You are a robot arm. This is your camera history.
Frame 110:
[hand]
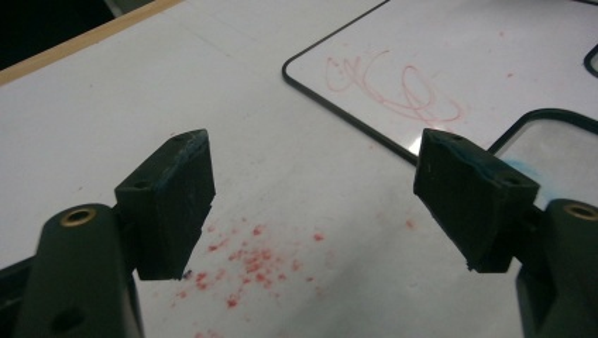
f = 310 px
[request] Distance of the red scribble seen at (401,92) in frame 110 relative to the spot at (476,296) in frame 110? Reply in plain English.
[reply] Straight line: 13.0 cm.
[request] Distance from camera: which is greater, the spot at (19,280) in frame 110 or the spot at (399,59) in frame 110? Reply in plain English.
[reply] It's the spot at (399,59) in frame 110.
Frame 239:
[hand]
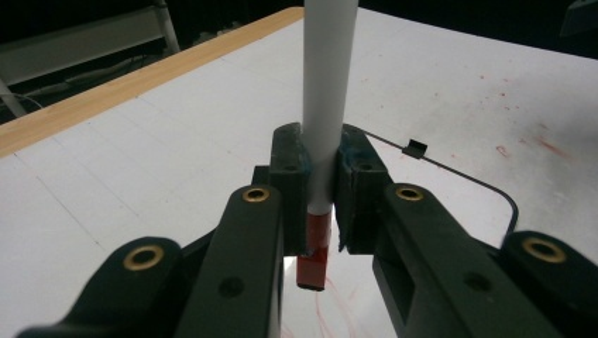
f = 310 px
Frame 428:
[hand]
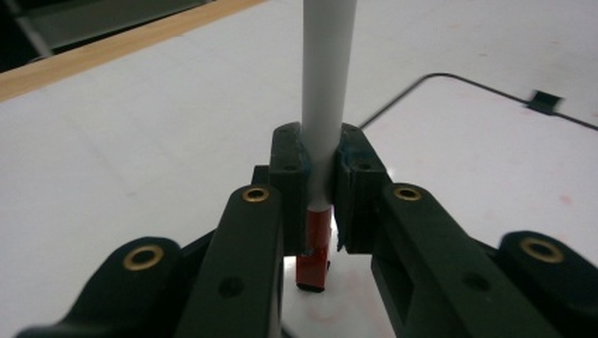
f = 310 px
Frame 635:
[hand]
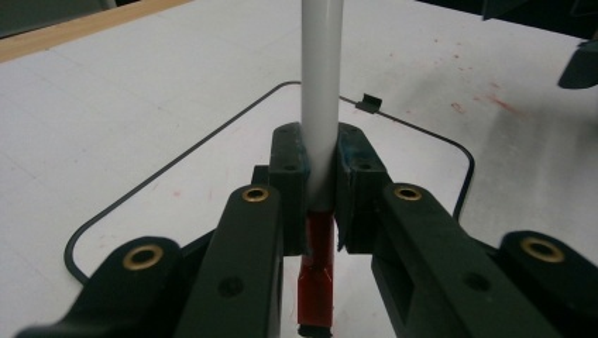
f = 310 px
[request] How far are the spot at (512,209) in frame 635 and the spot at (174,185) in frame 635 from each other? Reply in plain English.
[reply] About 20.5 cm.
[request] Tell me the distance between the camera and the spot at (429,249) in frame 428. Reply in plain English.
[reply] Estimated at 5.8 cm.
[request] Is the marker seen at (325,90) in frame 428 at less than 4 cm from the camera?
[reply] no
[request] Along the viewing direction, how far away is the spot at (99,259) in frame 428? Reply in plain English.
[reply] Close to 13.7 cm.
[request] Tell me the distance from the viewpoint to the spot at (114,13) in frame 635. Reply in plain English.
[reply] Depth: 37.6 cm.
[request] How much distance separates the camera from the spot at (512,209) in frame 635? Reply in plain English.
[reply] Maybe 18.7 cm.
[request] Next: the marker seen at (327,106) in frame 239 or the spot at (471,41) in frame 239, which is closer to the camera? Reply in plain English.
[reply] The marker seen at (327,106) in frame 239 sits closer.
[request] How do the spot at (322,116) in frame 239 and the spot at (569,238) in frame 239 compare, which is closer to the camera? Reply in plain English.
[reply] It's the spot at (322,116) in frame 239.
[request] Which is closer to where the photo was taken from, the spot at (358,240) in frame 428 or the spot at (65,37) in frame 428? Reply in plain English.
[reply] The spot at (358,240) in frame 428 sits closer.
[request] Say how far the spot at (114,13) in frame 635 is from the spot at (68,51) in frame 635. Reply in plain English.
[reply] Close to 12.4 cm.
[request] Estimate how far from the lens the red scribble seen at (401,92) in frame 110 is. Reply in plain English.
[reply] 20.4 cm.
